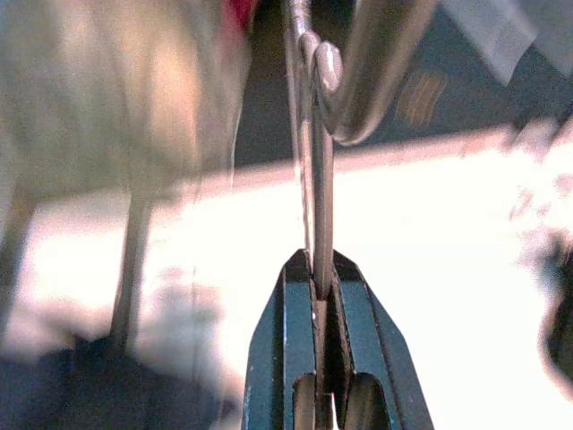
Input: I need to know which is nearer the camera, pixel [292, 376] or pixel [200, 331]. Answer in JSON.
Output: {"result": "pixel [292, 376]"}
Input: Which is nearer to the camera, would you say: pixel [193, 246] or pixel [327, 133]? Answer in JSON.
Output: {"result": "pixel [327, 133]"}
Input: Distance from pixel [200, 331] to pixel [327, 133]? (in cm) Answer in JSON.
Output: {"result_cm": 81.6}
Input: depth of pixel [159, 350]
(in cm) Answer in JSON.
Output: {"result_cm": 78.8}
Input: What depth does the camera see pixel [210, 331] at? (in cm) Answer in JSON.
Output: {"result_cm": 80.8}
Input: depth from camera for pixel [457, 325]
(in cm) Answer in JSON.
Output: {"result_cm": 77.4}
